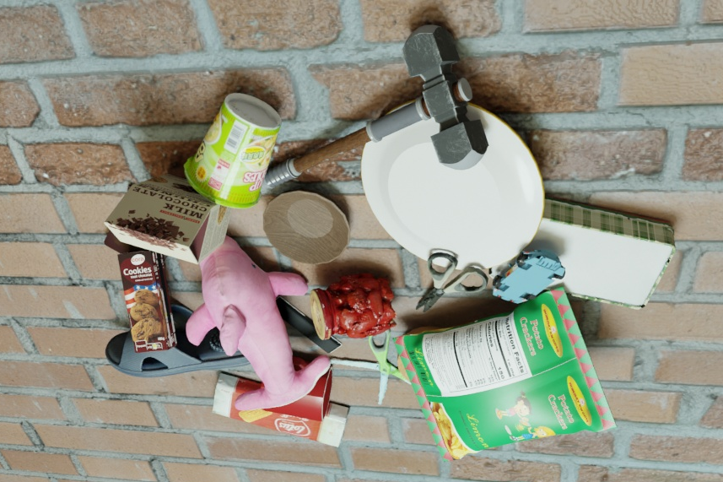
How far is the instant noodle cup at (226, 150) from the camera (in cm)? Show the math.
Endpoints: (269, 105), (211, 200)
Real size ≈ 13.3 cm
Size in the image = √((269 − 211)² + (200 − 105)²) = 111 px
Focal length ≈ 770 px
Depth = focal length × real size ÷ size in the image = 770 × 13.3 ÷ 111 = 92.3 cm
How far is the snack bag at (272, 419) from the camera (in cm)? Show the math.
Endpoints: (217, 378), (348, 414)
Real size ≈ 22.4 cm
Size in the image = √((348 − 217)² + (414 − 378)²) = 136 px
Depth = focal length × real size ÷ size in the image = 770 × 22.4 ÷ 136 = 126.8 cm
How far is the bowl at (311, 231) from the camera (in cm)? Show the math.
Endpoints: (263, 229), (350, 229)
Real size ≈ 11.3 cm
Size in the image = 350 − 263 = 87 px
Depth = focal length × real size ÷ size in the image = 770 × 11.3 ÷ 87 = 100.0 cm
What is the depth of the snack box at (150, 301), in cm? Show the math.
Endpoints: (138, 250), (155, 351)
Real size ≈ 14.4 cm
Size in the image = √((155 − 138)² + (351 − 250)²) = 102 px
Depth = focal length × real size ÷ size in the image = 770 × 14.4 ÷ 102 = 108.7 cm
